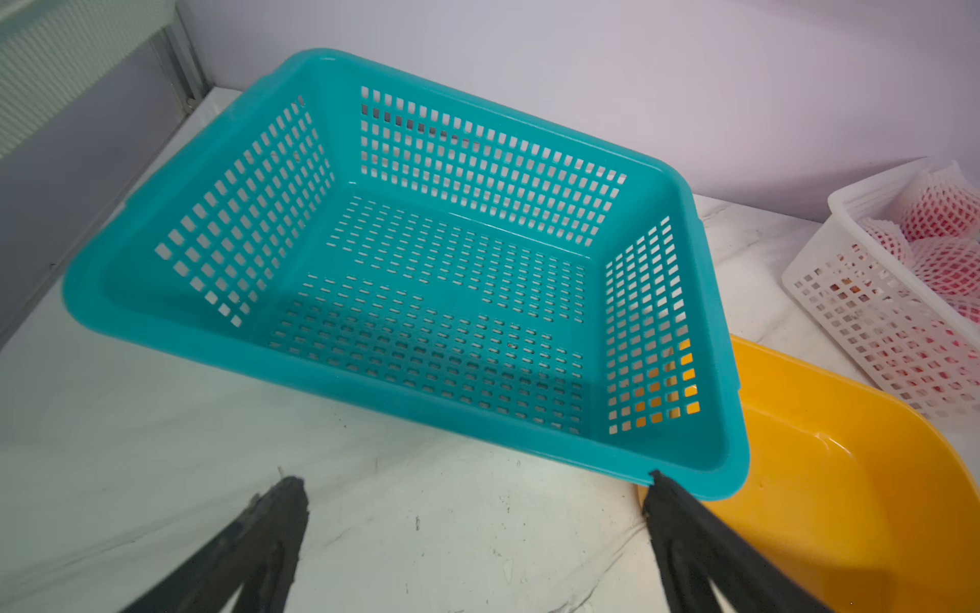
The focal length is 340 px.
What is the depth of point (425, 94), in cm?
29.9
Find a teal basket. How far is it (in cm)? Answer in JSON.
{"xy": [393, 248], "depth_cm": 33.1}
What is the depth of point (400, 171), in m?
0.34
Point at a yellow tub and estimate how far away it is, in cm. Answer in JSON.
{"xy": [855, 505], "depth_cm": 29.4}
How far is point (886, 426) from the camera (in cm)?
29.2
